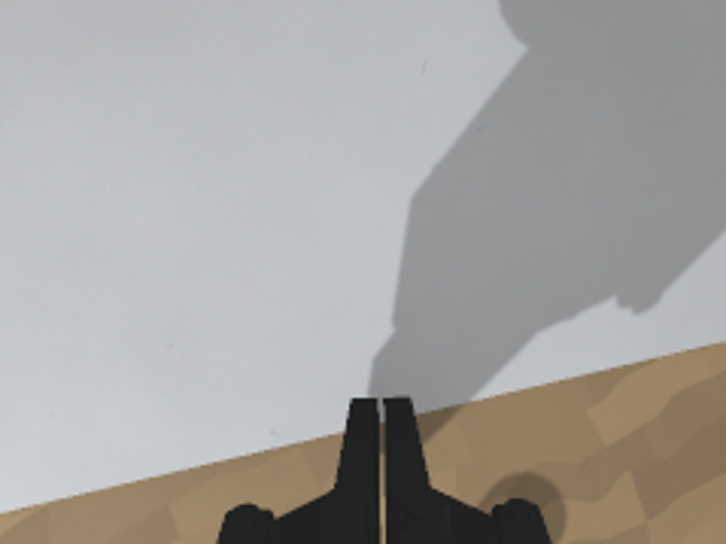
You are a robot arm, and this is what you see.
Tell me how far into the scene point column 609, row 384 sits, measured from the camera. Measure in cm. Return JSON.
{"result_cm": 17.9}
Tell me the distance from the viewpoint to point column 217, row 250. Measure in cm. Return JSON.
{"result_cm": 17.4}
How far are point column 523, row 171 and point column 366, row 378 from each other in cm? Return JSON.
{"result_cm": 5.7}
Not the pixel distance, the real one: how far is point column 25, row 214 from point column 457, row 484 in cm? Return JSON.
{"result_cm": 11.0}
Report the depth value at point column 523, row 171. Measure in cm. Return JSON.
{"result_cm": 17.6}
